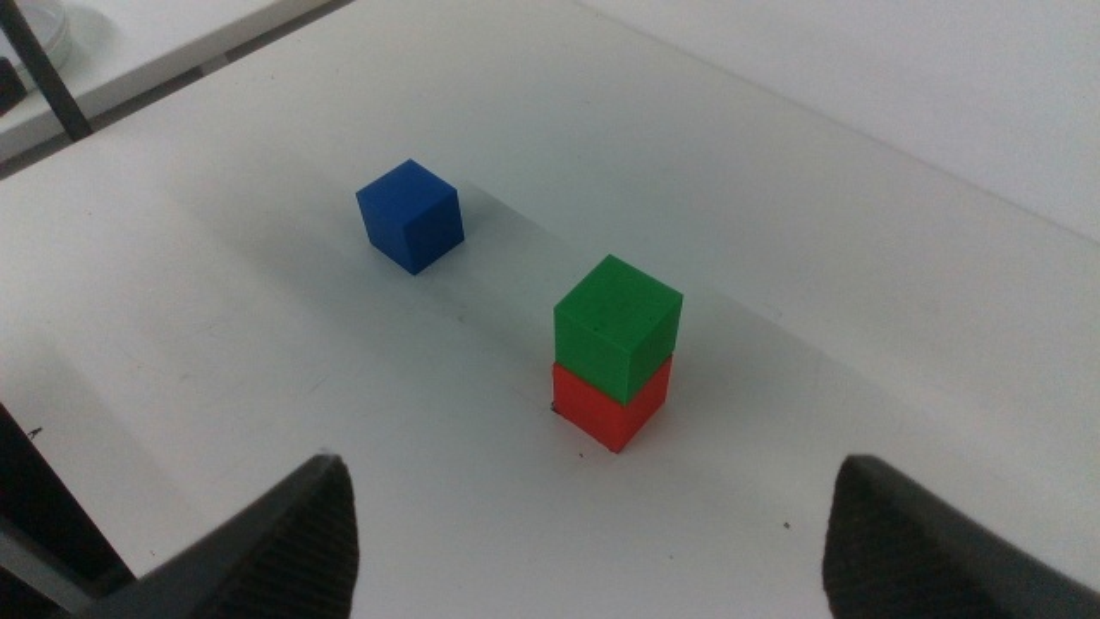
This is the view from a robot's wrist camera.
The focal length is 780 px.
Would you mind estimating how wide the green cube located at column 616, row 315 is? [cm] No need to be exact. Return JSON.

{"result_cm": 7}

Which object lies further away from the lens, the green cube located at column 616, row 315 or the blue cube located at column 406, row 203? Return JSON.

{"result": "blue cube"}

